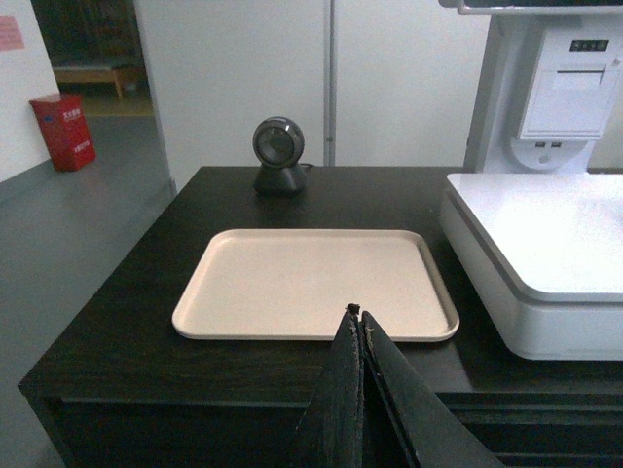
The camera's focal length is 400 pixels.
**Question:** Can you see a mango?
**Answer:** no

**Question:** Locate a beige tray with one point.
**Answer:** 311,284

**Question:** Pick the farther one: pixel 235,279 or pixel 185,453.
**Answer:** That's pixel 235,279.

